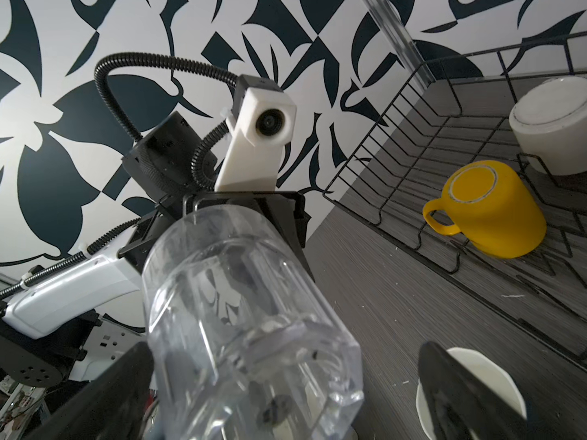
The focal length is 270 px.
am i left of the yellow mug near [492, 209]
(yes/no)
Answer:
yes
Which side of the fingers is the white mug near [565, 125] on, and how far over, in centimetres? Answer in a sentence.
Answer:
Relative to the jaws, the side-to-side position of the white mug near [565, 125] is 29.6 centimetres right.
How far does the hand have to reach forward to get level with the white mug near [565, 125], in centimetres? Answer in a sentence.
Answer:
Along the tool axis, the white mug near [565, 125] sits beyond the tool tip by 23.7 centimetres.
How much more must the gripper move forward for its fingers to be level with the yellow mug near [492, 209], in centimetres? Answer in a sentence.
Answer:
Depth-wise, along the approach, the yellow mug near [492, 209] lies in front of the fingers by 19.6 centimetres.
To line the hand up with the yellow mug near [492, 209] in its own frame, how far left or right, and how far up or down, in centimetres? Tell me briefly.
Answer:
The gripper should go 21.6 centimetres right and 5.3 centimetres down.
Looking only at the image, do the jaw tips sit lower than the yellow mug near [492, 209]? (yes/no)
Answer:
Yes.
